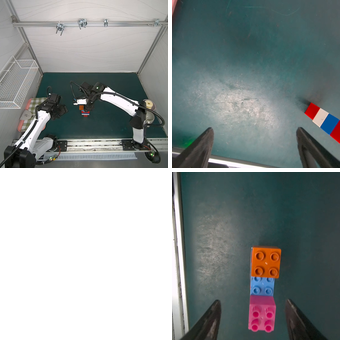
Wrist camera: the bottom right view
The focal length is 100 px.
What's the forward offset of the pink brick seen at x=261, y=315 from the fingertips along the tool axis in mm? 14 millimeters in the pointing direction.
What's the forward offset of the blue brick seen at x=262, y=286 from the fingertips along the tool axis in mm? 37 millimeters in the pointing direction.
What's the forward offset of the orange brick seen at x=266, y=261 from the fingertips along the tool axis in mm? 33 millimeters in the pointing direction.
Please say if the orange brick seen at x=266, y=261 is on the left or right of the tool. Looks like right.
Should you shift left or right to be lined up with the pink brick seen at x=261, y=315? Confirmed: right.
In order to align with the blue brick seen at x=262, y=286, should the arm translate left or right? It's right for the blue brick seen at x=262, y=286.
